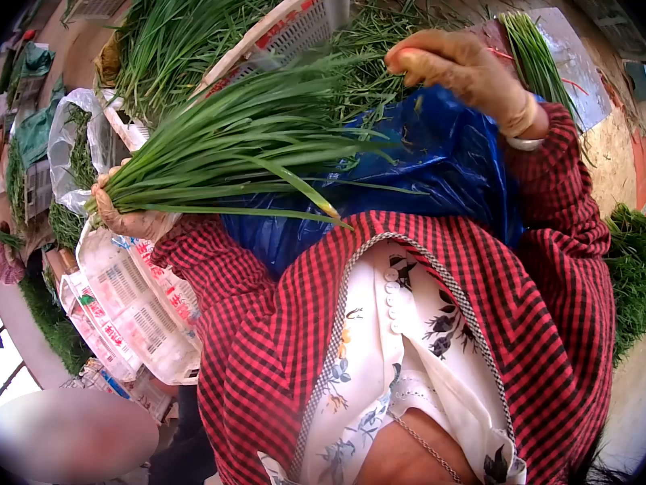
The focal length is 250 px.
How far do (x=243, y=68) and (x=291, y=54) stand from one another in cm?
18.1

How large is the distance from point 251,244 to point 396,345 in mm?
286

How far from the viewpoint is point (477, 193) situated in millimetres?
307

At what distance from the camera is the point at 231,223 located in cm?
37.0

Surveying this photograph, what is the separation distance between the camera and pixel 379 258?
221 millimetres

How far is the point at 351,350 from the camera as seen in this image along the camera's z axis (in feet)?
0.593

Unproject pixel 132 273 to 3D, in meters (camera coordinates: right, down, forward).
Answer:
(-0.878, 0.139, 0.884)

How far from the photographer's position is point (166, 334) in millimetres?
919

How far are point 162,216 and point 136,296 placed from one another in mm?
900

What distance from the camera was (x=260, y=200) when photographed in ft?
1.219

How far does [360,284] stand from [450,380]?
0.362ft

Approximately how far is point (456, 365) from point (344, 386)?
0.282ft

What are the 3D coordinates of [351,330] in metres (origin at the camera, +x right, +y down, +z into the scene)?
(0.023, 0.071, 0.190)

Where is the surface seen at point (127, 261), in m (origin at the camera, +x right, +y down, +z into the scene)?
(-0.899, 0.084, 0.872)

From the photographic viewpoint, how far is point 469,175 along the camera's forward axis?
31.1 cm

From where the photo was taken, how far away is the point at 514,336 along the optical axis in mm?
130

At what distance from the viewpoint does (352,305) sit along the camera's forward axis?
0.202m
